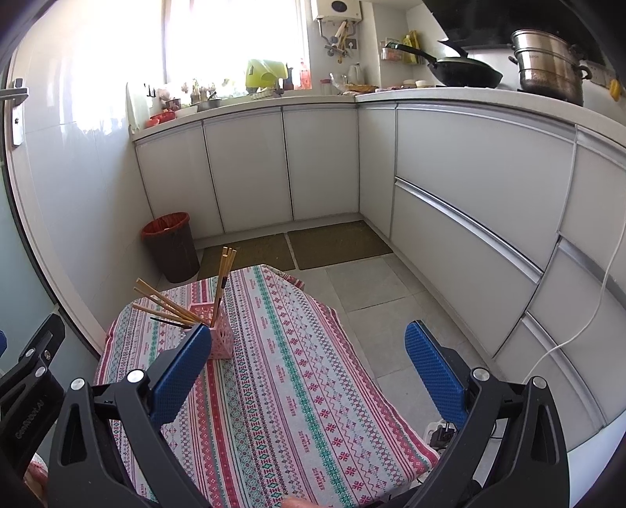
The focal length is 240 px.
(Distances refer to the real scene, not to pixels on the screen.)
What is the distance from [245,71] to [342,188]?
967 millimetres

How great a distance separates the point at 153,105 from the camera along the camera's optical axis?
1.079 m

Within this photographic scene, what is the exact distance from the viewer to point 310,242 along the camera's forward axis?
52.15 inches

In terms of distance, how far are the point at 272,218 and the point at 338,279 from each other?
551 mm

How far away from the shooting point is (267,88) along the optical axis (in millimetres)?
1287

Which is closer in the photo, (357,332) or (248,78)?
(357,332)

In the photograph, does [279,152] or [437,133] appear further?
[279,152]

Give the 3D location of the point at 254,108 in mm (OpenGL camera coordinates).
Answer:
(-266, 725, -983)

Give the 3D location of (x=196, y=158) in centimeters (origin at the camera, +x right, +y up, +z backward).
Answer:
(-56.7, 50.4, -105.3)

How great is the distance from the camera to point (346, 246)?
1.263 meters

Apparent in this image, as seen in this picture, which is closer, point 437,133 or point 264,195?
point 437,133

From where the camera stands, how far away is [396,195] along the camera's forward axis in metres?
0.965

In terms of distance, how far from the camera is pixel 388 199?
1041 mm

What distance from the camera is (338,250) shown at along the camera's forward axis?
48.77 inches

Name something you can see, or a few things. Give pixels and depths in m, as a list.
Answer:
- holder [222,339]: 0.416 m
- small table [313,410]: 0.347 m

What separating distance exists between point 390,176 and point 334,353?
82.5 centimetres

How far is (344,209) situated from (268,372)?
45.25 inches

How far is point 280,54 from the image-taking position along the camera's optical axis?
4.208ft
